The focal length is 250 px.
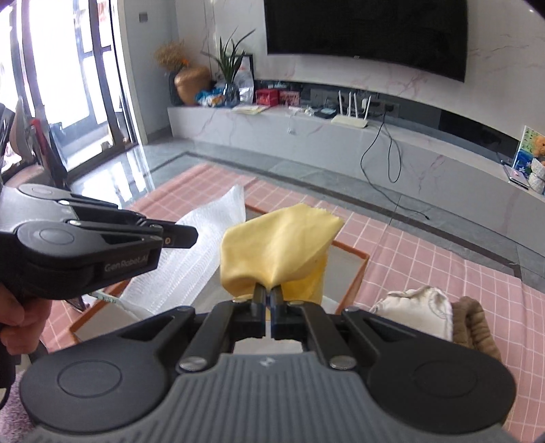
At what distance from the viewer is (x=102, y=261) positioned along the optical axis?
0.100 m

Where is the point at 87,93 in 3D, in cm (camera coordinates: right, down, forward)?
(-180.5, -135.9, 177.1)

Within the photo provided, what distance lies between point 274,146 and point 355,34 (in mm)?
913

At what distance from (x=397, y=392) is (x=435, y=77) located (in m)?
1.575

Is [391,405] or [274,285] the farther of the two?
[274,285]

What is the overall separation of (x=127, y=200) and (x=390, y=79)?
1798 millimetres

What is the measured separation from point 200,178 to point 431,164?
1.130 metres

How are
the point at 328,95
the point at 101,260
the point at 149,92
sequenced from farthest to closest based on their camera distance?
the point at 149,92 > the point at 328,95 > the point at 101,260

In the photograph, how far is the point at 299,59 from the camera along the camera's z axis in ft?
4.671

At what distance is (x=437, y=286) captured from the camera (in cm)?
36.7

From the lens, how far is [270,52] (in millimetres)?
1395

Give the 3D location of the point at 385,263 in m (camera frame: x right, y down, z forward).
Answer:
(0.206, 0.060, 0.417)

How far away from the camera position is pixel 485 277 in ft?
1.187

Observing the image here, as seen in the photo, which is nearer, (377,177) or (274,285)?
(274,285)

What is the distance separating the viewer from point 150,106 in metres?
2.096

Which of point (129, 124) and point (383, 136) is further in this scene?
point (129, 124)

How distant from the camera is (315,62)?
138.1cm

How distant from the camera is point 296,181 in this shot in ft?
4.794

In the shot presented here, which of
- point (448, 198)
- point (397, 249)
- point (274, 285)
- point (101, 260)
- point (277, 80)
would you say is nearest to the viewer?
point (101, 260)

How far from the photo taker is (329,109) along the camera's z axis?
144.7cm

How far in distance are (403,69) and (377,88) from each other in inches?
8.47

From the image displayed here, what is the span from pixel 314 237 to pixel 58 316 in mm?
500

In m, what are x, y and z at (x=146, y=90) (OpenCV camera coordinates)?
(-1.183, -1.344, 1.980)
